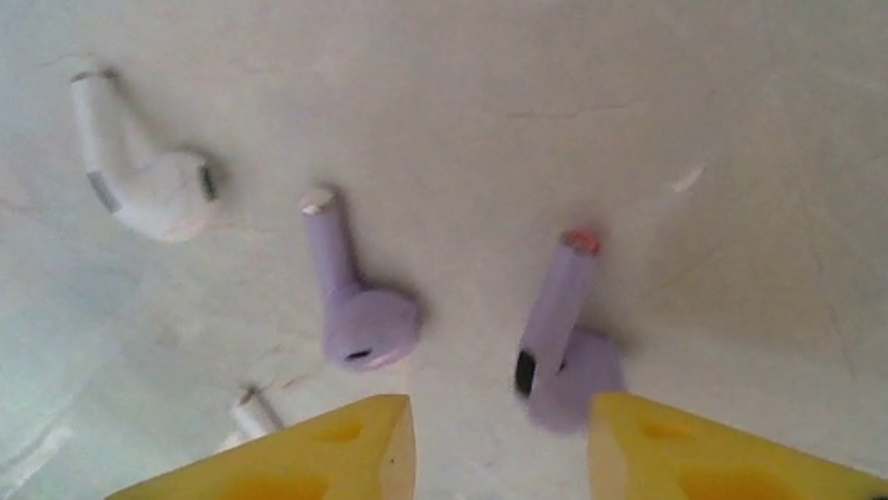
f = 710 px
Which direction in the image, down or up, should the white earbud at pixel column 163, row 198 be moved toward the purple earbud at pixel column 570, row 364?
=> down
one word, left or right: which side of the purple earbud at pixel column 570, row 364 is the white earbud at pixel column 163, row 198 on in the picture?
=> left
